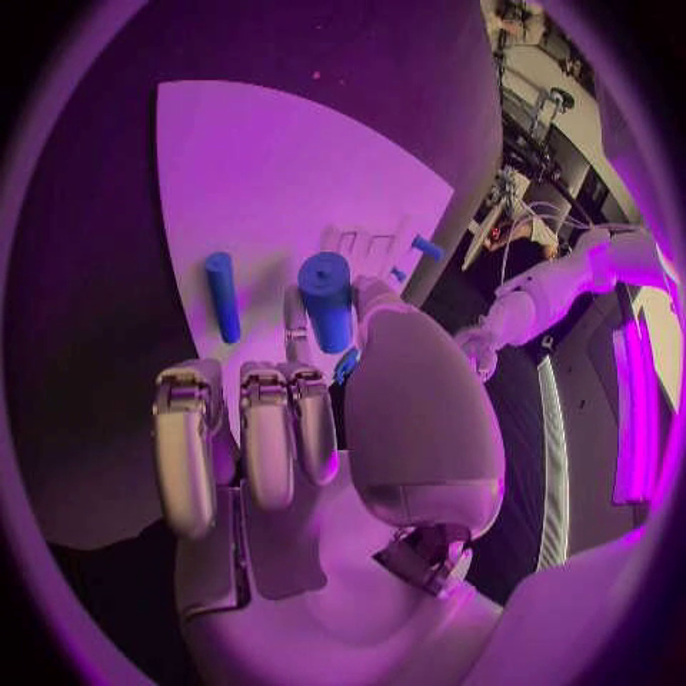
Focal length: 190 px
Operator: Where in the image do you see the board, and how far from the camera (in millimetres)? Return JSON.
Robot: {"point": [257, 172], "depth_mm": 76}
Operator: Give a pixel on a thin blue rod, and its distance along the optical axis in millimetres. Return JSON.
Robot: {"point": [222, 296], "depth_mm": 89}
